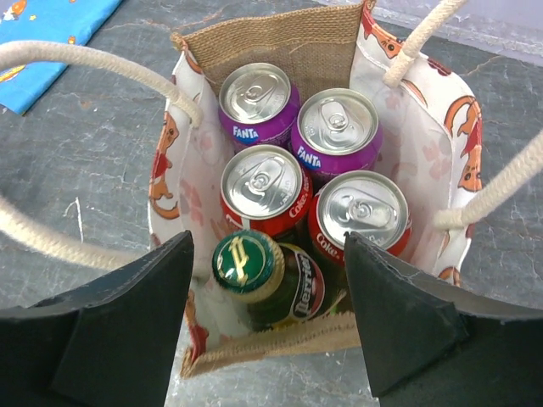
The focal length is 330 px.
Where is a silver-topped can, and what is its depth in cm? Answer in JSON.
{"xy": [259, 99], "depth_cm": 24.4}
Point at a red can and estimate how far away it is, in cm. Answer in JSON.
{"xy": [266, 188], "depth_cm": 21.6}
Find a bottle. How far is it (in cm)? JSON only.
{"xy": [270, 275], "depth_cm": 12.6}
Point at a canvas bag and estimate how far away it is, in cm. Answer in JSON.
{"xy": [428, 109], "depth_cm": 21.4}
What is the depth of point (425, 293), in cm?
8.1
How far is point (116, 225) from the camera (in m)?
0.357
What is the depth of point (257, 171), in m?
0.221
